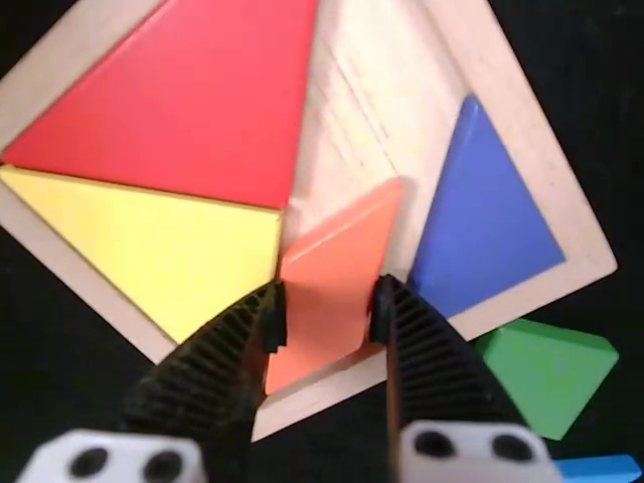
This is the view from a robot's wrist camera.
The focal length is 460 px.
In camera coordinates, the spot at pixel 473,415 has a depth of 8.3 cm.
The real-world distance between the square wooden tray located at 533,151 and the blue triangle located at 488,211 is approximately 1.6 cm.
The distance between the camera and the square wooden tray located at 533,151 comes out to 10.3 cm.
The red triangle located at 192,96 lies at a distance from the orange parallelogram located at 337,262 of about 5.2 cm.
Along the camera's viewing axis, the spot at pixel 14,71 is 9.7 cm out.
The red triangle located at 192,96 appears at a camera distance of 9.9 cm.
